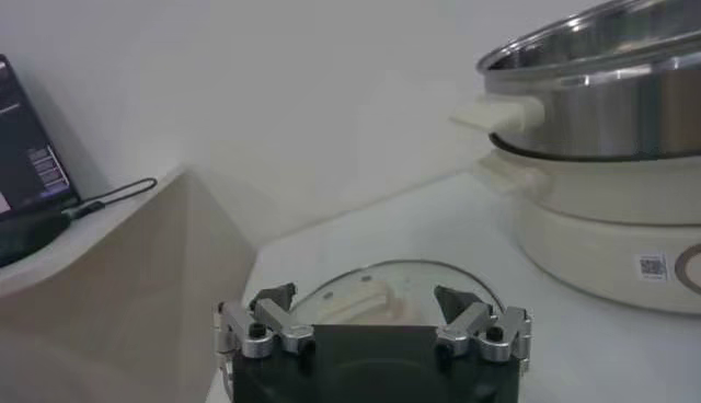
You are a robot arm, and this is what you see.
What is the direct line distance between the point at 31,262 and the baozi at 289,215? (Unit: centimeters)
The camera can't see the baozi from here.

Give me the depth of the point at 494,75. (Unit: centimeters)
31.0cm

